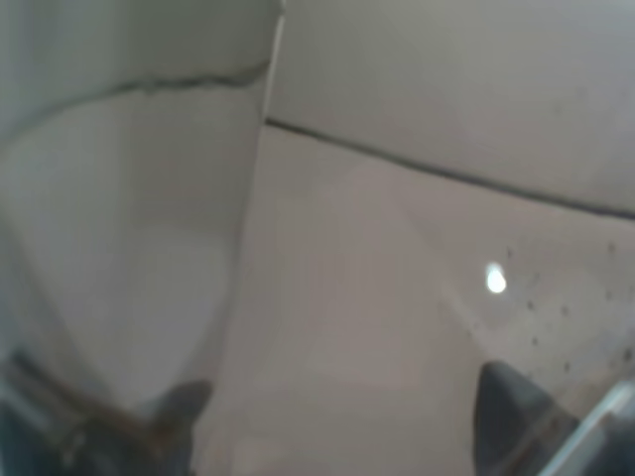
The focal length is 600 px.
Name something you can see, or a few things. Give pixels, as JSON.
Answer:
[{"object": "bottle", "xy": [120, 248]}]

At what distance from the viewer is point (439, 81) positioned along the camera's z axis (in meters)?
0.27
